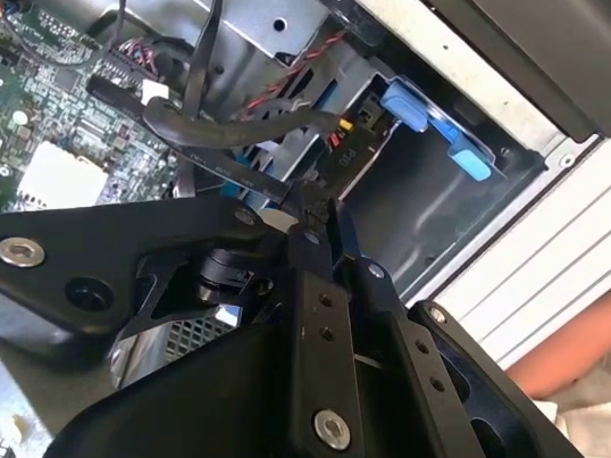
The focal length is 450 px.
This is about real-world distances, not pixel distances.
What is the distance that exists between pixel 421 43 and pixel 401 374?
9.3 centimetres

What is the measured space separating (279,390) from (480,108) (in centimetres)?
11.1

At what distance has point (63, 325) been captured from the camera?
0.06 meters

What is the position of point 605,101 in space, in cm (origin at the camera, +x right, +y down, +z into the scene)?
(9.4, -4.0, 14.1)

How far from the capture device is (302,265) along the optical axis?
0.11m

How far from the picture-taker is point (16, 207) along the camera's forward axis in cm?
30.1

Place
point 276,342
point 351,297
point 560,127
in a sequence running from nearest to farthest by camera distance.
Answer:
1. point 276,342
2. point 351,297
3. point 560,127

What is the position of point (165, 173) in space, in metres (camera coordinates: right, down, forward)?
(-0.094, -0.037, 0.299)

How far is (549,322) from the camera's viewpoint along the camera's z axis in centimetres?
44.3

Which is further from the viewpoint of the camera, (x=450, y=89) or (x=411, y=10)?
(x=450, y=89)

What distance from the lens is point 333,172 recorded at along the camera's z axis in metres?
0.16

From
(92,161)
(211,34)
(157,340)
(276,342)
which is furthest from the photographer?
(92,161)

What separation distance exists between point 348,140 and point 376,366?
8.4cm

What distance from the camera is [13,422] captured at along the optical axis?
0.208 ft

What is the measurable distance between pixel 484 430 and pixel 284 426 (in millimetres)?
54

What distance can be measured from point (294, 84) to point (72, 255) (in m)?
0.15

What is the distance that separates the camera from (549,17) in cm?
12.8

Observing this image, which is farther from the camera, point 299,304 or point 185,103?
point 185,103

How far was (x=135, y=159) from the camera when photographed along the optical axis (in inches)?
11.52

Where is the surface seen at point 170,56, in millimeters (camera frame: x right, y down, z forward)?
(-78, -100, 258)

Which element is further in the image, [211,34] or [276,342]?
[211,34]

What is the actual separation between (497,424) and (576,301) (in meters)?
0.41

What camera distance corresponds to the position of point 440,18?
0.412 feet
